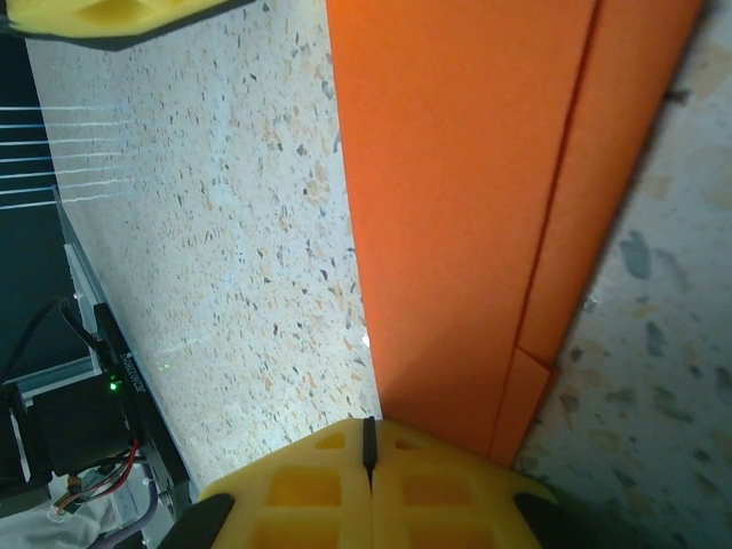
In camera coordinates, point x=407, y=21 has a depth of 59 millimeters.
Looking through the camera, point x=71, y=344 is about 653 millimeters away.
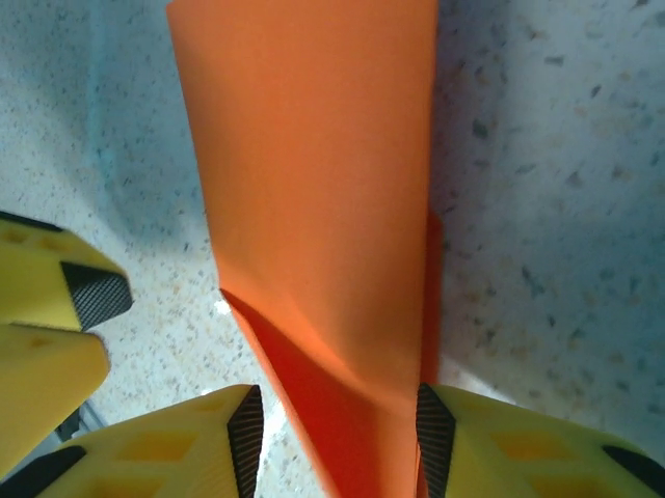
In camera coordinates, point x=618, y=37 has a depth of 69 millimeters.
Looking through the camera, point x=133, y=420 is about 71 millimeters away.
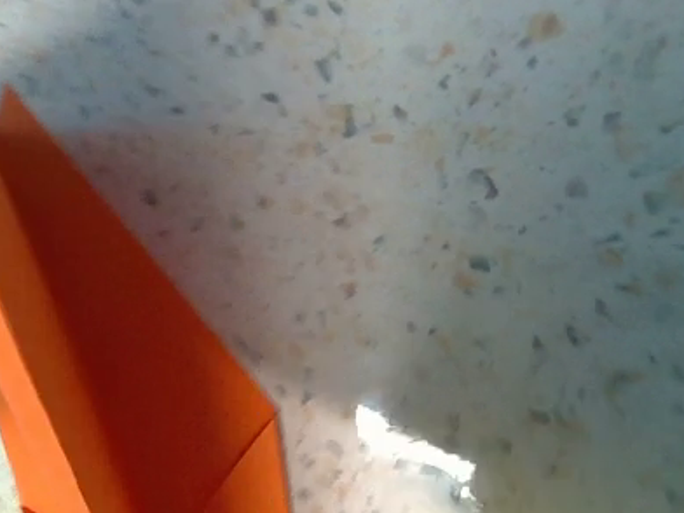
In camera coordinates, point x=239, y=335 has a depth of 120 millimeters.
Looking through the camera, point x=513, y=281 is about 92 millimeters away.
